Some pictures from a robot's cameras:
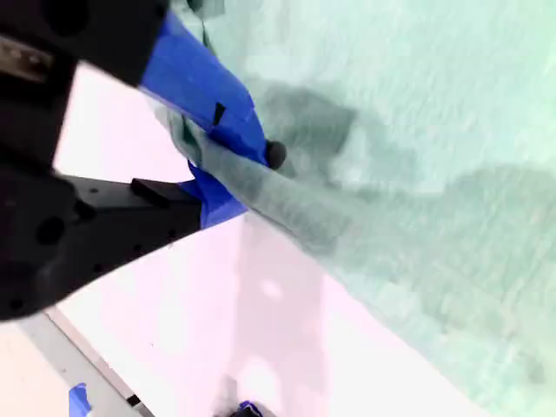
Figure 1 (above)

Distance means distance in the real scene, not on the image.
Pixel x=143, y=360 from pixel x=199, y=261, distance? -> 12.0 cm
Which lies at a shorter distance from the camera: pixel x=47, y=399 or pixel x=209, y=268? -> pixel x=209, y=268
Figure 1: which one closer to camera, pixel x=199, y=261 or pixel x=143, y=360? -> pixel x=199, y=261
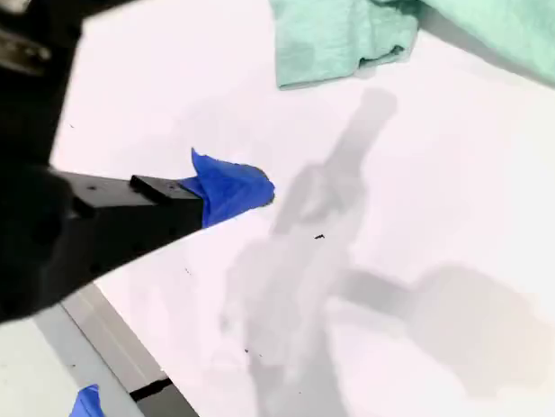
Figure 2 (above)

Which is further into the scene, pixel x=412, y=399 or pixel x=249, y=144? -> pixel x=249, y=144
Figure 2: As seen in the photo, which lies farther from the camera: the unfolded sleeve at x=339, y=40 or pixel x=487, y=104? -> the unfolded sleeve at x=339, y=40
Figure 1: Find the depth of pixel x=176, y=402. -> 22.8 cm
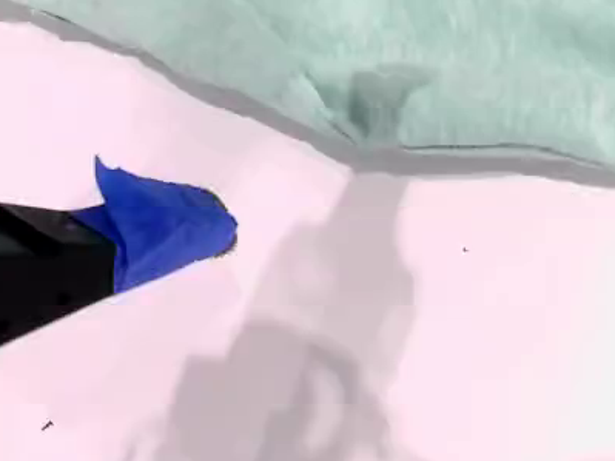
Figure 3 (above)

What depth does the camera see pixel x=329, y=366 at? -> 13.3 cm
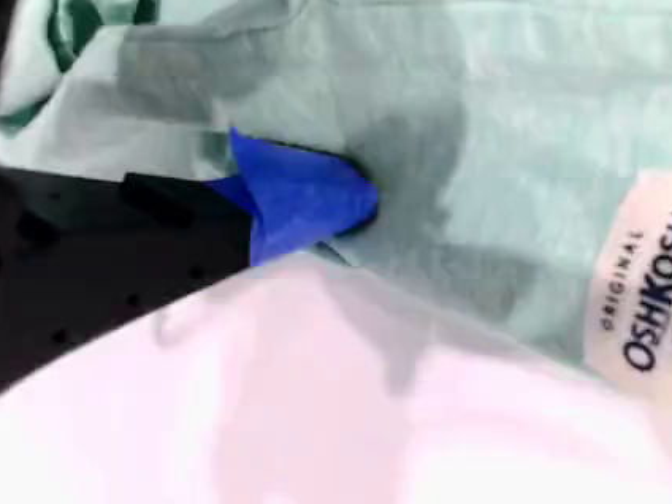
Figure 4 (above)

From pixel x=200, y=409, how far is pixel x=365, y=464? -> 5.0 cm
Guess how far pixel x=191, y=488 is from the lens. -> 15.4 cm
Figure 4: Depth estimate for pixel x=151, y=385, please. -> 16.0 cm
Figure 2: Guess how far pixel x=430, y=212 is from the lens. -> 12.7 cm
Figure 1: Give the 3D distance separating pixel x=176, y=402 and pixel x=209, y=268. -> 11.5 cm
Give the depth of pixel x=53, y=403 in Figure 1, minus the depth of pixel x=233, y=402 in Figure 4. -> 18.3 cm
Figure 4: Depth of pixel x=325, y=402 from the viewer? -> 11.7 cm
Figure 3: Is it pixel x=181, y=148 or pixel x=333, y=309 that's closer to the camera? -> pixel x=333, y=309
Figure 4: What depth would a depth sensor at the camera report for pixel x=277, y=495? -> 13.2 cm
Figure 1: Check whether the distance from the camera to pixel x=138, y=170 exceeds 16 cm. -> yes
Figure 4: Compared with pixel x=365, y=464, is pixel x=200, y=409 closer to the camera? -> no
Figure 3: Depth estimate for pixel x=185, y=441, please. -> 14.7 cm
